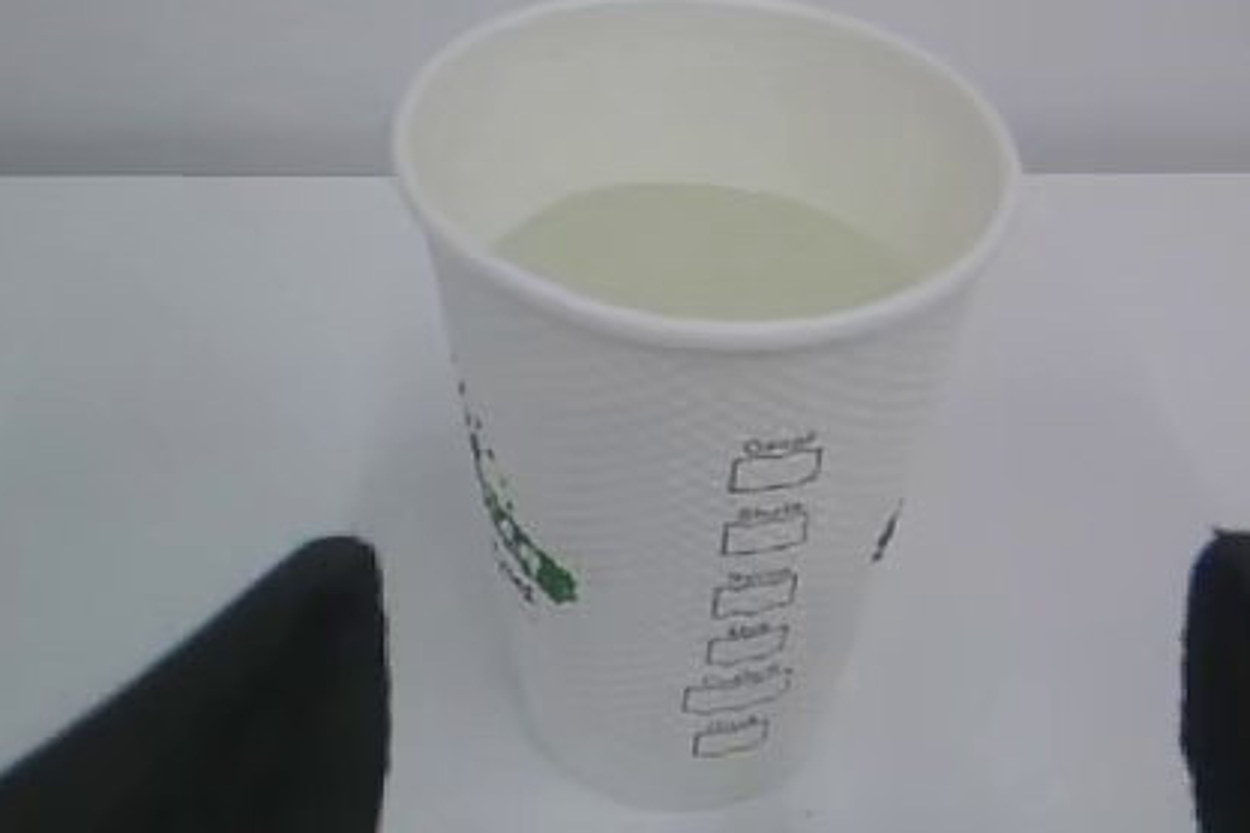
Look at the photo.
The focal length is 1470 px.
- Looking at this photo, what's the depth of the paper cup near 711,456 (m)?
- Roughly 0.177 metres.
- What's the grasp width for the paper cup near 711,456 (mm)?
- Looks like 69 millimetres.
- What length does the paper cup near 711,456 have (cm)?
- 11.7 centimetres or so.
